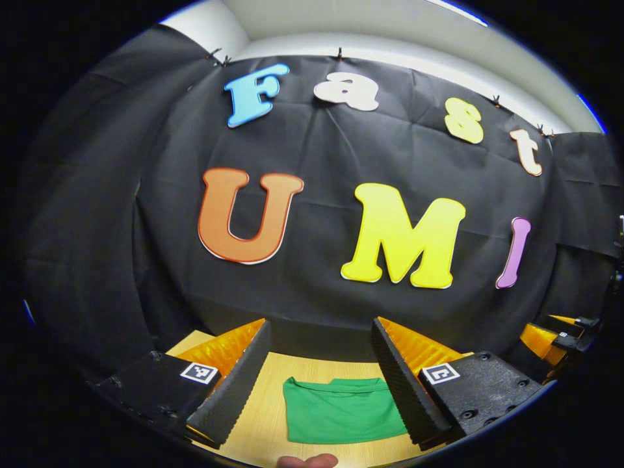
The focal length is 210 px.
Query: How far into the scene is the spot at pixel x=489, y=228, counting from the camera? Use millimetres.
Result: 493 millimetres.
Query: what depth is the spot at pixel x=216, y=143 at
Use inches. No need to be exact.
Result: 22 inches.
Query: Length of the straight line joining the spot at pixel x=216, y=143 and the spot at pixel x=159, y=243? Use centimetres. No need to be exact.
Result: 40 centimetres.
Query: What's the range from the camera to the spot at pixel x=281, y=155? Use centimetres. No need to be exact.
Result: 56 centimetres.
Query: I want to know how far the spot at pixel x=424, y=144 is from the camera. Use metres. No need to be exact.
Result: 0.54 metres.
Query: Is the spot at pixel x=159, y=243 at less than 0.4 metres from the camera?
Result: No.
